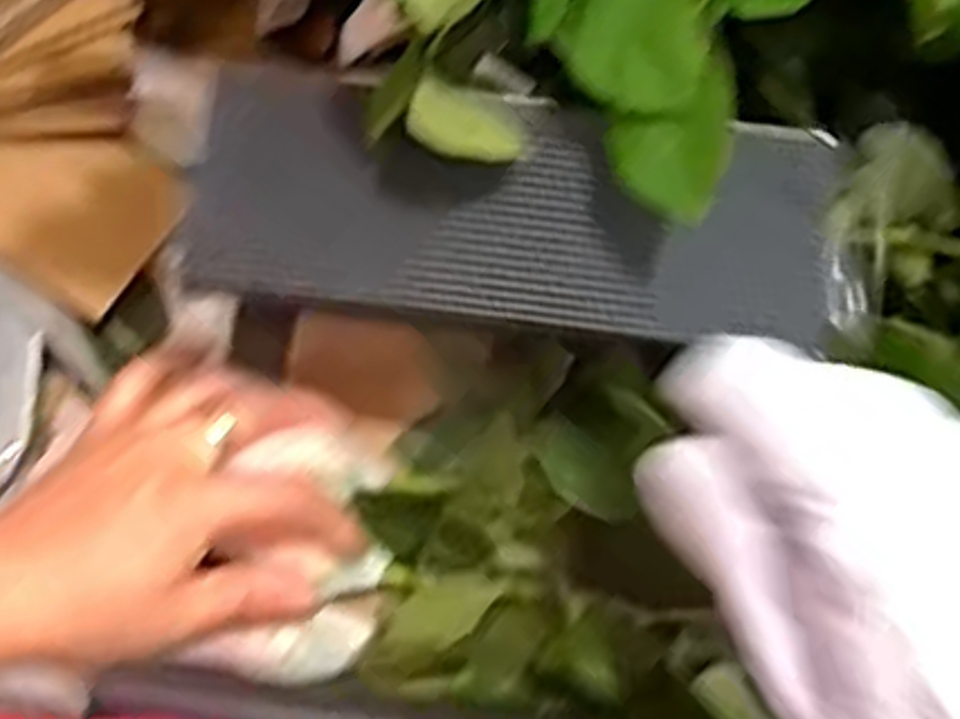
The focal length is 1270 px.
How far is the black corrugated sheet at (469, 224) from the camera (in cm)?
41.4
